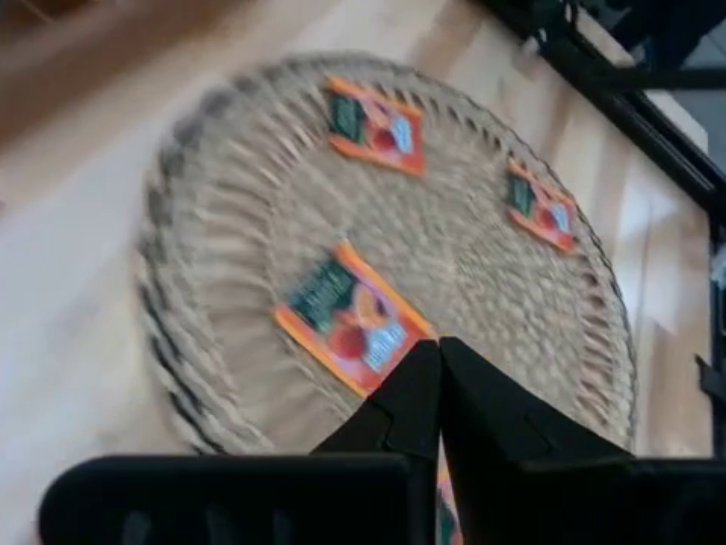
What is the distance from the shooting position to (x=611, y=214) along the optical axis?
1.573ft

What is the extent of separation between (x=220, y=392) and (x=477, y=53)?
0.410m

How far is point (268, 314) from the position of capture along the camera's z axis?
0.267 m

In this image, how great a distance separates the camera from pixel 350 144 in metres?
0.340

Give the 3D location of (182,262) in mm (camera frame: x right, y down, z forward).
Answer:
(-92, -5, 258)

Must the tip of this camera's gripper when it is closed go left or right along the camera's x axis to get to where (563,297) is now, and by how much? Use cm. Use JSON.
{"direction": "right", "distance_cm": 14.4}

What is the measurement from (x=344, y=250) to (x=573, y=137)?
336mm

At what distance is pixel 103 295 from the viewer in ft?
0.779

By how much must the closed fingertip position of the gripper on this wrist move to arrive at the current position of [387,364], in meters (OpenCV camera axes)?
(-0.003, 0.032, 0.171)

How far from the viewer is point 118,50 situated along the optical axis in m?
0.276

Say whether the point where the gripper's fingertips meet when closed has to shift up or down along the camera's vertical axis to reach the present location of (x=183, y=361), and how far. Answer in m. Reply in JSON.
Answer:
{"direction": "down", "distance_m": 0.022}

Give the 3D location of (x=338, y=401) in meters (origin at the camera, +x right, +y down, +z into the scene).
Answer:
(-0.013, 0.069, 0.264)

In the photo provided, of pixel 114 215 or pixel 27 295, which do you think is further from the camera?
pixel 114 215

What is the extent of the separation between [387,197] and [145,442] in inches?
8.16

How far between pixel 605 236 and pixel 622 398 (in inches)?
6.34

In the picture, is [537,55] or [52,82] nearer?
[52,82]

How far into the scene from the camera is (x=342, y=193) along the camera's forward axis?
32.4 cm

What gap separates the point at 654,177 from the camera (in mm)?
557

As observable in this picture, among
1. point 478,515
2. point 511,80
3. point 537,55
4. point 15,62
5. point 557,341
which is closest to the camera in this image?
point 478,515

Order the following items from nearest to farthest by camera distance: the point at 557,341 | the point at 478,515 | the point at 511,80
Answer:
the point at 478,515 → the point at 557,341 → the point at 511,80

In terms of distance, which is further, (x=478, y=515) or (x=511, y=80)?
(x=511, y=80)

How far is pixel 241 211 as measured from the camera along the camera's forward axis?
11.26 inches

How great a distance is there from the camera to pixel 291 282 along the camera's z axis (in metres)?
0.281

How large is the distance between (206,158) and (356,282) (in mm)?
112

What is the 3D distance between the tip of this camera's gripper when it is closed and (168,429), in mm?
165

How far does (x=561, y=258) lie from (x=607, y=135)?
232mm

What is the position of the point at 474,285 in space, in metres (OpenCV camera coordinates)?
(0.079, 0.009, 0.345)
